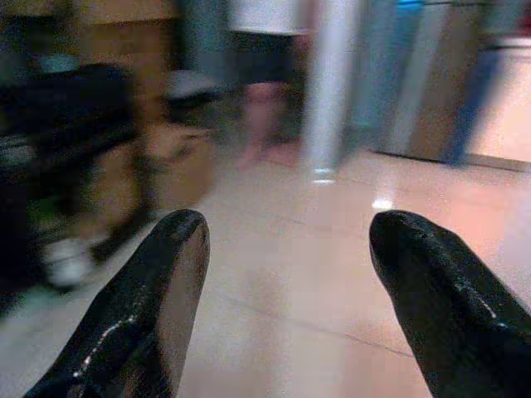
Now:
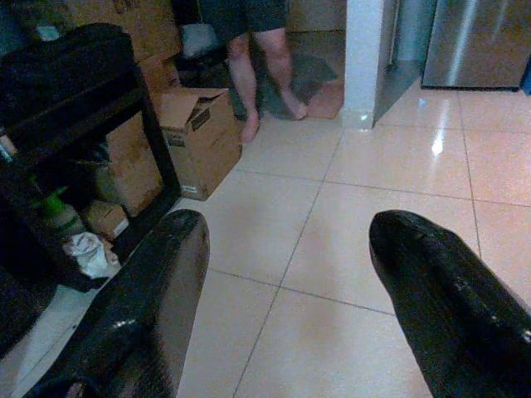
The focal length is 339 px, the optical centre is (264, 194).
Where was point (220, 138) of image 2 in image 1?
[198, 171]
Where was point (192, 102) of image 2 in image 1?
[179, 137]
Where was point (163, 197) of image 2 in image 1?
[141, 217]
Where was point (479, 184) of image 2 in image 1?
hidden
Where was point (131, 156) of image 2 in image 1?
[120, 176]
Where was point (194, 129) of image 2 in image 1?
[179, 160]
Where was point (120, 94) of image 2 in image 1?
[121, 123]
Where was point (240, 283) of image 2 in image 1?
[206, 300]
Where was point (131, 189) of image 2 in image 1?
[113, 206]
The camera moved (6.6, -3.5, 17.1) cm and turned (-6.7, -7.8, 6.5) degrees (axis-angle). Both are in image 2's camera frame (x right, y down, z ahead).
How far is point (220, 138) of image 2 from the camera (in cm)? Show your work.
Same point in image 1: (198, 171)
Lens distortion: small
Without the rotation = (198, 171) rotated by (6.7, 7.8, -6.5) degrees = (240, 137)
Disparity in x = 240 - 220 = 20 px
Pixels from centre = 240 - 264 = -24 px
Depth = (focal length * move right - pixels from centre * move ahead) / disparity = (339 * 6.6 - (-24) * 17.1) / 20 = (2237.4 - (-410.4)) / 20 = 2647.8 / 20 = 132.4 cm
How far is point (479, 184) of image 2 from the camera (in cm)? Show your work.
Same point in image 1: hidden, so can't triangulate
Depth by eye ~ 114.2 cm
